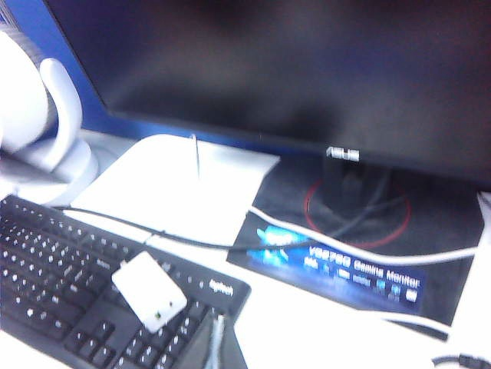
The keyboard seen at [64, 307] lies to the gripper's left.
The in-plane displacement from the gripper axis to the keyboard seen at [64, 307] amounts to 20.1 cm left and 23.9 cm down.
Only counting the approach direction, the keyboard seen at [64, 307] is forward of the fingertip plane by 19.3 cm.
